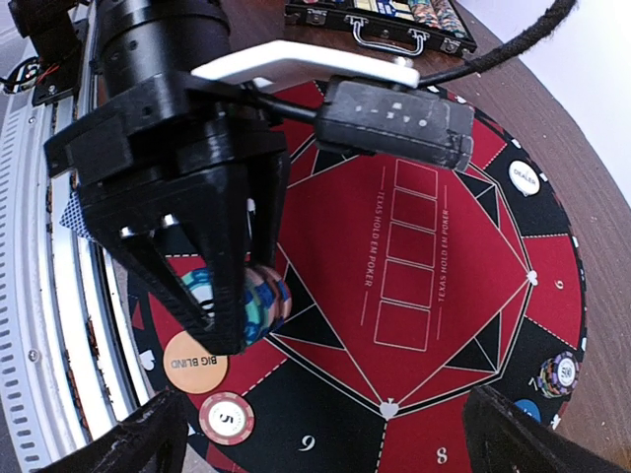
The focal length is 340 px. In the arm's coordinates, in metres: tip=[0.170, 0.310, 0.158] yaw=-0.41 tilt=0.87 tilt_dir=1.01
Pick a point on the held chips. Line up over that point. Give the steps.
Held chips: at (264, 299)
Spot straight below the gripper: (290, 396)
Offset right in the image ≈ -0.019 m
Offset up in the image ≈ 0.046 m
Image right, in the arm's axes = (cos(yaw), sin(yaw)) = (cos(-0.41), sin(-0.41)) = (0.917, -0.399)
Image up, in the arm's axes = (-sin(yaw), cos(yaw)) = (0.399, 0.917)
Move = offset right × image right + offset up × image up = -0.019 × (0.917, -0.399) + 0.046 × (0.399, 0.917) = (0.001, 0.050) m
Target = tip + move = (0.170, 0.310) + (0.001, 0.050) = (0.171, 0.360) m
Length of the move = √(0.001² + 0.050²) = 0.050 m
Lined up before moving (within 0.02 m)? 0.050 ≥ 0.02, so no
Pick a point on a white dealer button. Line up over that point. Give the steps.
White dealer button: at (523, 177)
Spot straight below the gripper: (290, 396)
Offset right in the image ≈ 0.273 m
Offset up in the image ≈ 0.219 m
Image right, in the arm's axes = (cos(yaw), sin(yaw)) = (cos(-0.41), sin(-0.41)) = (0.917, -0.399)
Image up, in the arm's axes = (-sin(yaw), cos(yaw)) = (0.399, 0.917)
Move = offset right × image right + offset up × image up = 0.273 × (0.917, -0.399) + 0.219 × (0.399, 0.917) = (0.338, 0.092) m
Target = tip + move = (0.170, 0.310) + (0.338, 0.092) = (0.508, 0.402) m
Length of the move = √(0.338² + 0.092²) = 0.350 m
Lined up before moving (within 0.02 m)? 0.350 ≥ 0.02, so no
